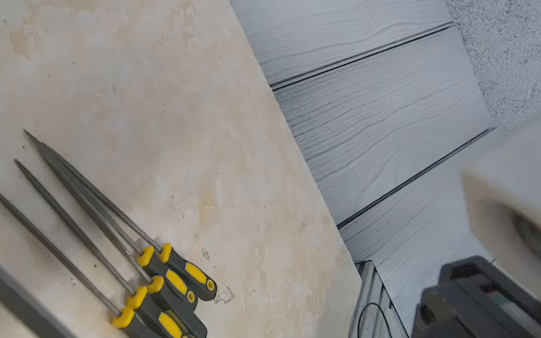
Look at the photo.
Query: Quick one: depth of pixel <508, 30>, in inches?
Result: Estimated at 27.4in.
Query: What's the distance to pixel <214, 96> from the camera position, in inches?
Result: 18.7in, roughly.
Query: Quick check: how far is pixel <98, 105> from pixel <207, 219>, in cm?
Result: The distance is about 14.7cm.
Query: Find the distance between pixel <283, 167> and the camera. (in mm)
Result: Depth: 580mm.
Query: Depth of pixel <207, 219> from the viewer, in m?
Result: Estimated at 0.396m.
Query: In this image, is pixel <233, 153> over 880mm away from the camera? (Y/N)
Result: N
